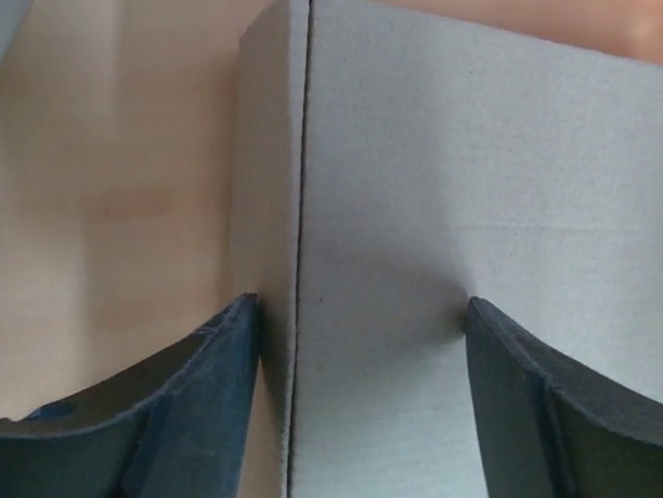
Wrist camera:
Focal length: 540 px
Need depth of the point at (527, 359) from the camera. (Unit: millimetres) Roughly is fine. Number only.
Answer:
98
Tell me if the box near (580, 213) is beyond 70 mm from the camera. Return a boolean.
Answer:
true
What's the distance to the point at (234, 392) from the camera position (millimetres)? Roughly is fine. Number only.
Answer:
120
camera distance: the point at (444, 265) less than the point at (218, 212)? Return a boolean.
Answer:
true
ok so the point at (193, 312) and the point at (336, 107), which one is further away from the camera in this shot
Answer:
point at (193, 312)
how far away is the point at (658, 280) from the camera in this shot
(Unit: millimetres) Roughly is fine. Number only.
Answer:
177
